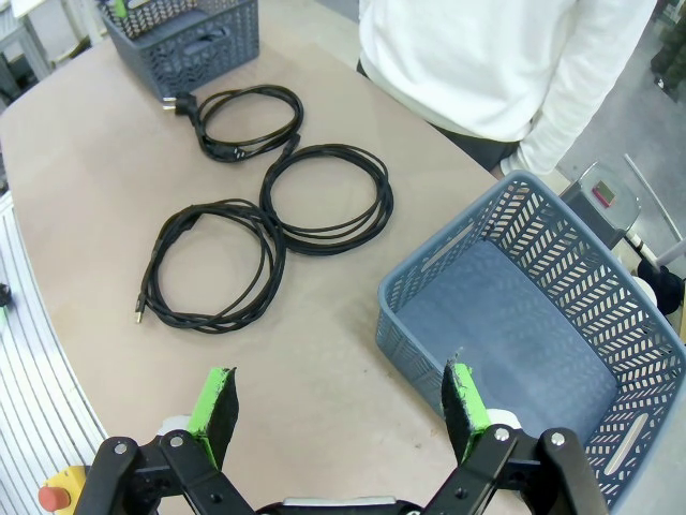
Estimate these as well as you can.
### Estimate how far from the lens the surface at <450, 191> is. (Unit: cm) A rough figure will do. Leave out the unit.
51

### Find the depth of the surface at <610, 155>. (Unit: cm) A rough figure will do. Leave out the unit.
179

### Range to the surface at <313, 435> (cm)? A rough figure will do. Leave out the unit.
37

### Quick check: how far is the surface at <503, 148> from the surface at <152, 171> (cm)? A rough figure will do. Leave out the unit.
54

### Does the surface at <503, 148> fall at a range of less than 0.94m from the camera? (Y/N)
Y

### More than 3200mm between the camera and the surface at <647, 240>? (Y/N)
N

